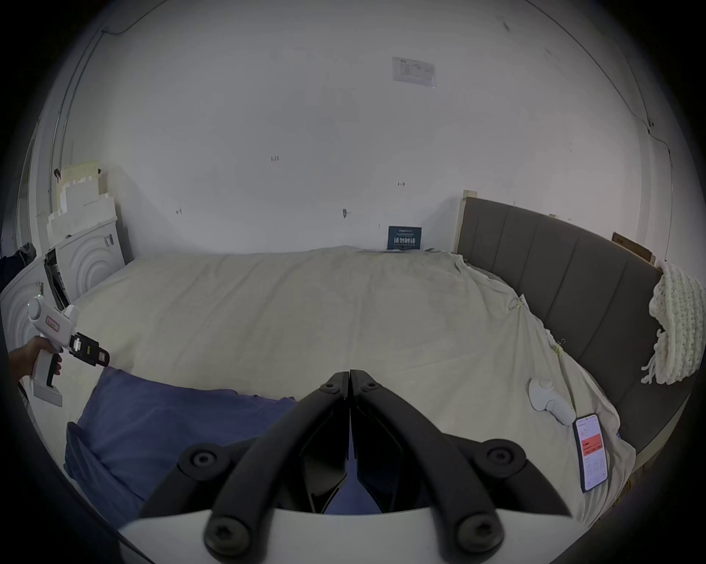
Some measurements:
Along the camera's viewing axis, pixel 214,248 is 101.6cm out.
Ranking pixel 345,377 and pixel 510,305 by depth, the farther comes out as pixel 510,305.
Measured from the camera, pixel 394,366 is 36.8cm away.
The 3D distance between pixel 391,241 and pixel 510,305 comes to 67.4cm.
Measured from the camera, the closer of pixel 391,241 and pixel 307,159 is pixel 307,159.
